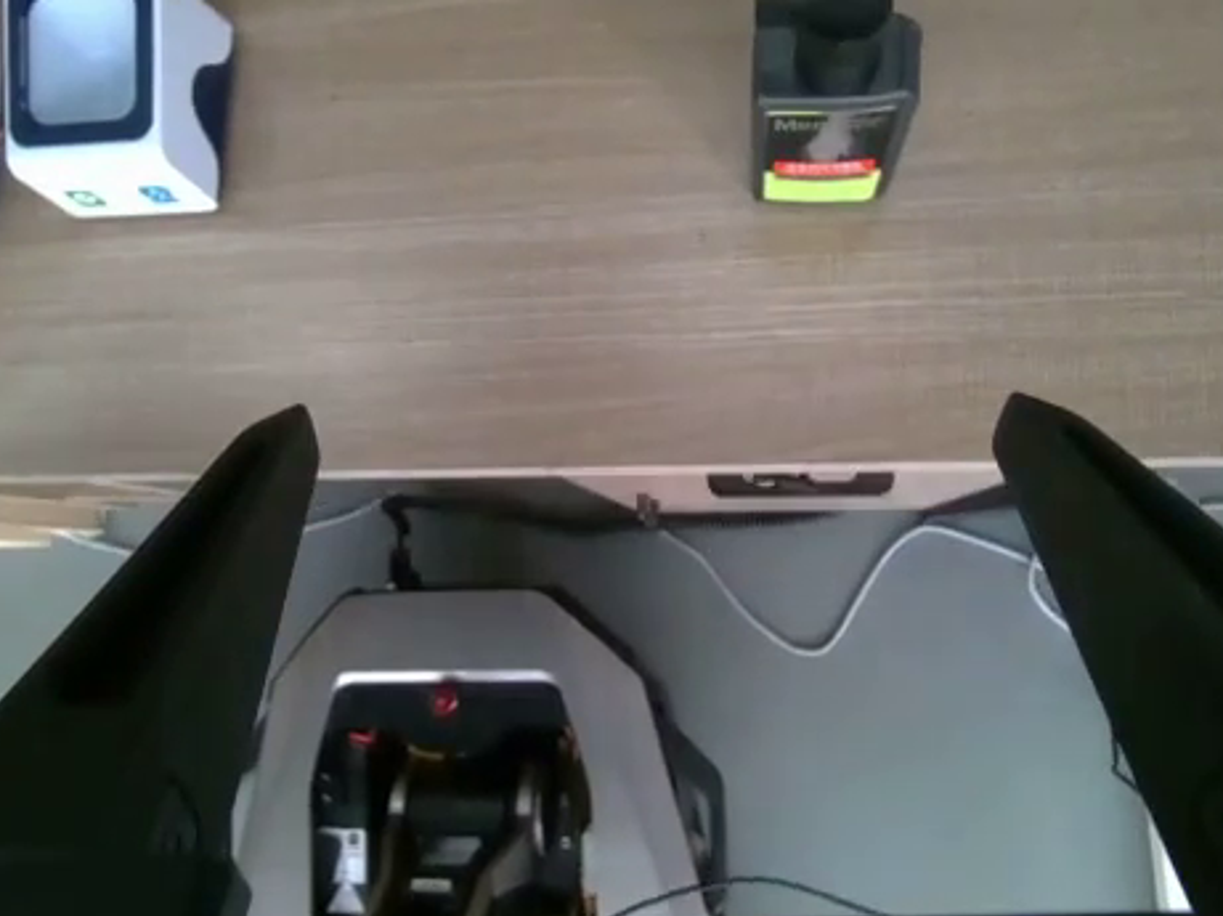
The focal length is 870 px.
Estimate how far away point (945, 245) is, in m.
0.415
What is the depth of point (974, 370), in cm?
40.7
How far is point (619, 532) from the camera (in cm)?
112.5
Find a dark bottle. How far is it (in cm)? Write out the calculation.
Pixel: (823, 120)
Edges: (754, 102), (916, 102)
Size in the image = 916 - 754 = 162 px
Actual size: about 6.1 cm
Depth = focal length * actual size / size in the image = 870 * 6.1 / 162 = 32.8 cm
